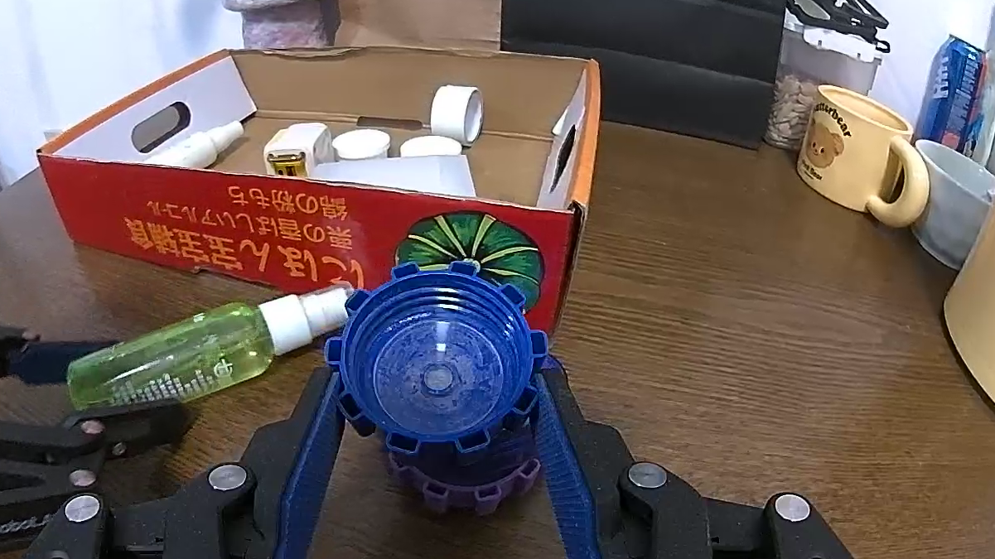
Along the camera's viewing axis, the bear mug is 28.5 centimetres out.
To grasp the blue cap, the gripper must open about 5.2 centimetres.
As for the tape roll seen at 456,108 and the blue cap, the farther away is the tape roll.
